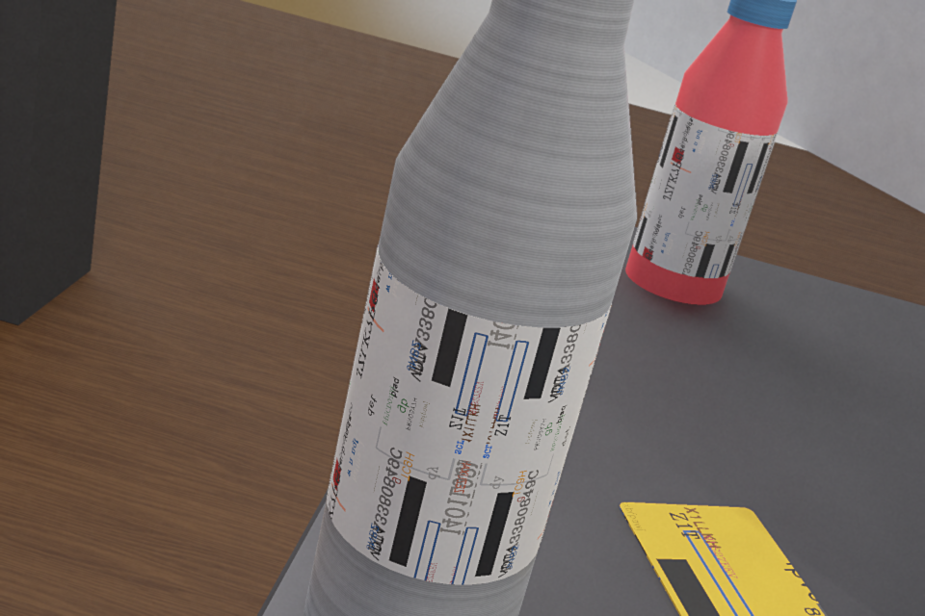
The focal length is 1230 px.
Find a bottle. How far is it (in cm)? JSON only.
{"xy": [714, 157], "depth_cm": 59.0}
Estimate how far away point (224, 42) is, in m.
4.34
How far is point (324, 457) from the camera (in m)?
2.11
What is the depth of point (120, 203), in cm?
288.9
